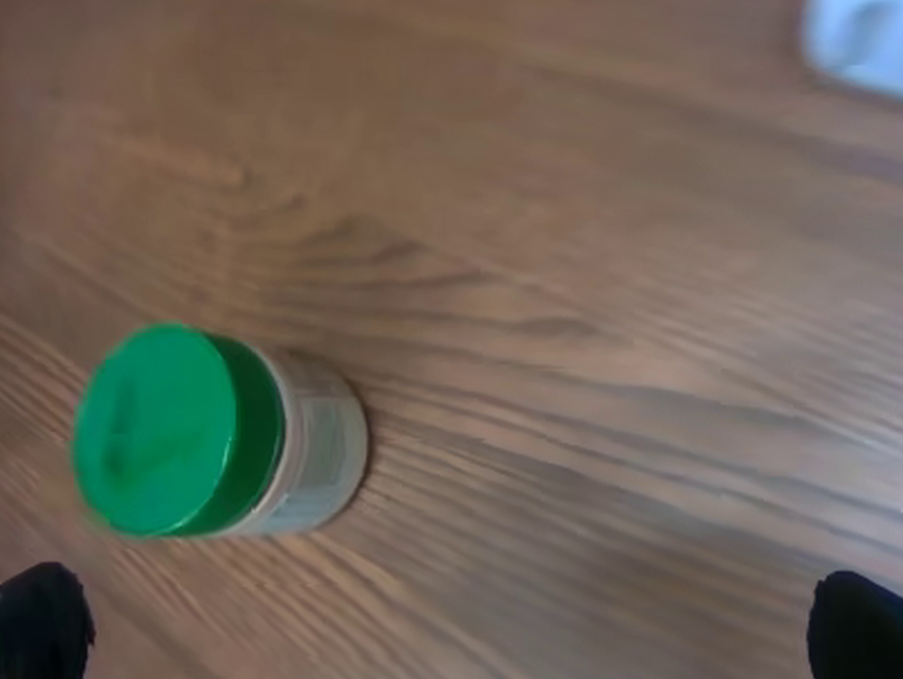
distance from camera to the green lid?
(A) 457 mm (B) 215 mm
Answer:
B
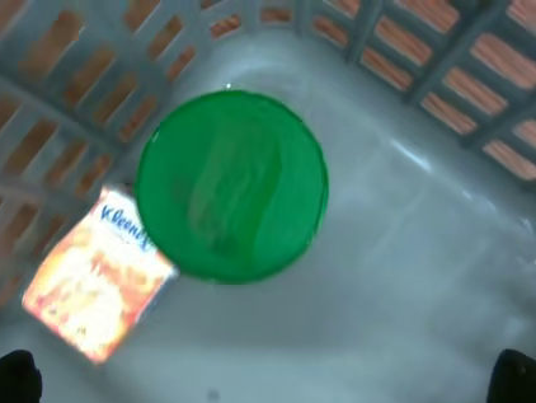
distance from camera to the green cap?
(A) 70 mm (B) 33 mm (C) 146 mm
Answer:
C
